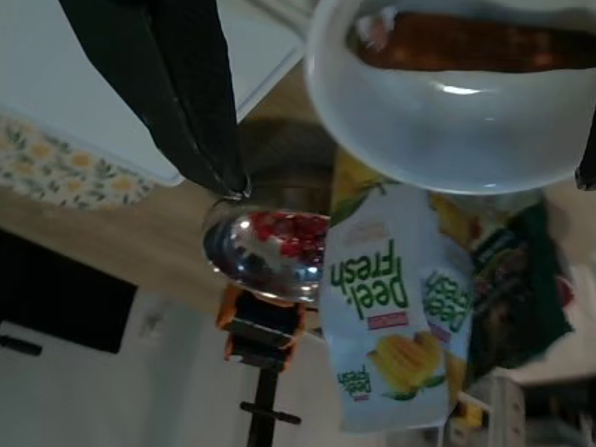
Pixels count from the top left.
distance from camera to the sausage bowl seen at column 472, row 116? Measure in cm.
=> approximately 31.8cm
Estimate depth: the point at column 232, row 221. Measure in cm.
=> approximately 47.5cm
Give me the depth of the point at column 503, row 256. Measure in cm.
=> approximately 41.0cm
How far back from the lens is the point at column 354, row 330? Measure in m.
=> approximately 0.332m
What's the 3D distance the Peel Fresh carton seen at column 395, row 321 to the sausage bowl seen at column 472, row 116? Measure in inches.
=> approximately 4.9in
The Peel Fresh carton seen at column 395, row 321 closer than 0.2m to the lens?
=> no
